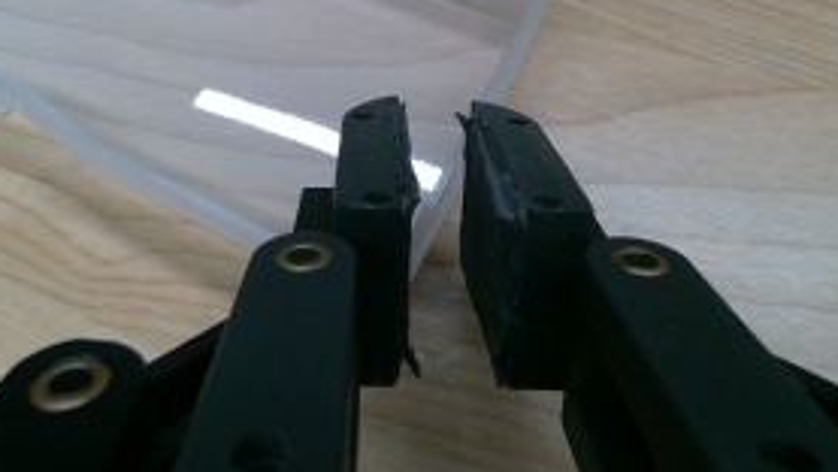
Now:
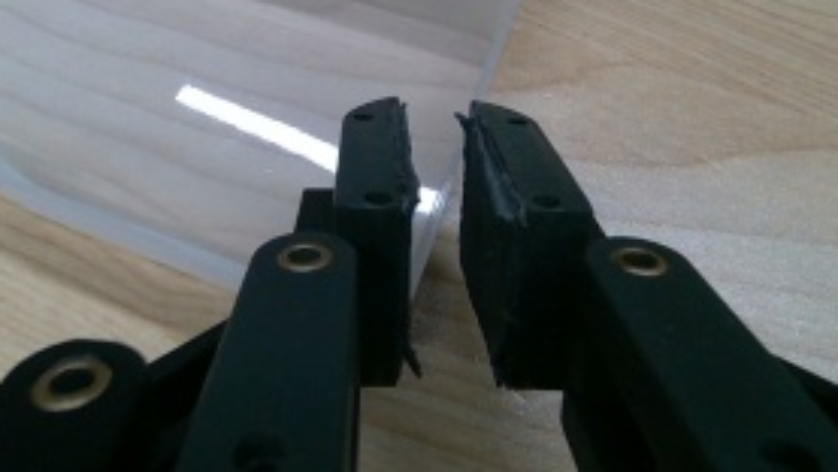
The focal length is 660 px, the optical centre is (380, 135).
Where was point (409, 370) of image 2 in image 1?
on the gripper
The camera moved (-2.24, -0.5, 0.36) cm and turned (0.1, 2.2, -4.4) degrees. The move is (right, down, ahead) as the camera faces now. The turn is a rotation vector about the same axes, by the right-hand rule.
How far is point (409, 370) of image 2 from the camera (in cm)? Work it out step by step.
Match in image 1: it moves with the camera, so can't triangulate
Estimated depth ~ 11.0 cm
